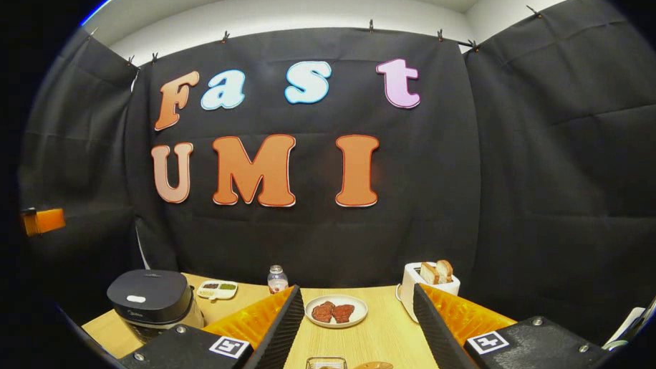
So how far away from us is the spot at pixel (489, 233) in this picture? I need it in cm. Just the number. 76.9
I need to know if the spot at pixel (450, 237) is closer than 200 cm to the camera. Yep.
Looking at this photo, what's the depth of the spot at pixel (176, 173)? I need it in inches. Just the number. 35.4
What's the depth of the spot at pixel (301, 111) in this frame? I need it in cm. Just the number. 86.3
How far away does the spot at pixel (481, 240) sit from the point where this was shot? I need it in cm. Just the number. 80.7
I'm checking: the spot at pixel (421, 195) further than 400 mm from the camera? Yep.
